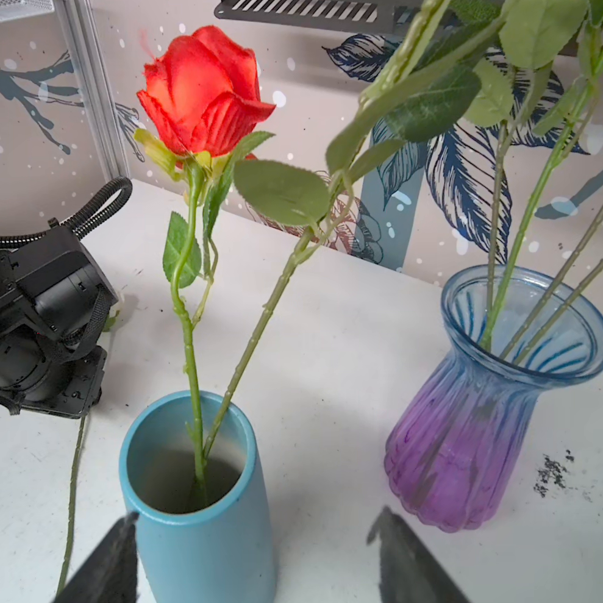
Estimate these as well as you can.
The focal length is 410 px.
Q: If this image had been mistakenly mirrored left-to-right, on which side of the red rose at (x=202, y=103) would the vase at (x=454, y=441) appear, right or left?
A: left
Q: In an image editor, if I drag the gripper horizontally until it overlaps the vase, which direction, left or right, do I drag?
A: right
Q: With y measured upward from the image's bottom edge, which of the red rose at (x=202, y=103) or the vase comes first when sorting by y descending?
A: the red rose
